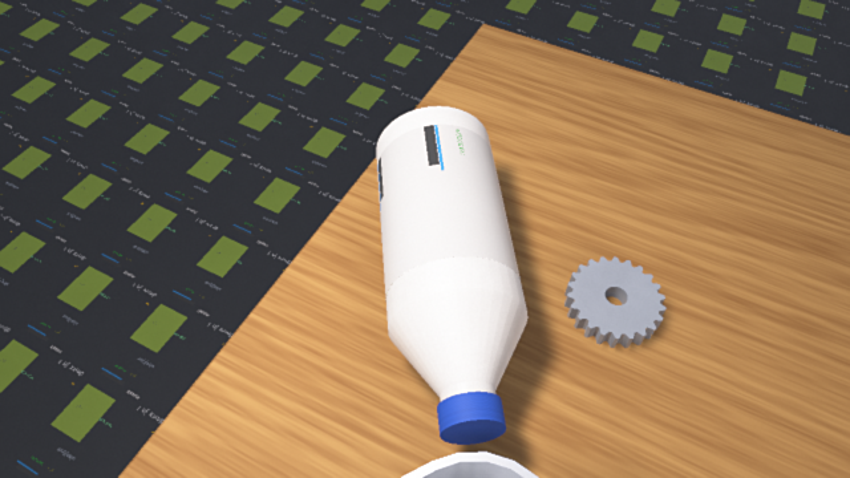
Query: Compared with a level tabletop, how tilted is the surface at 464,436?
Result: about 90°
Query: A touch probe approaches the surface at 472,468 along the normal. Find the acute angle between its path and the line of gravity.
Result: about 90°
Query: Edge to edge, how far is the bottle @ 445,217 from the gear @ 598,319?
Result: about 0.036 m
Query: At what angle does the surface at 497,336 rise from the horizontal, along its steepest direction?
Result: about 49°
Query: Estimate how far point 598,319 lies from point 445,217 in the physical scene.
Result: about 0.106 m
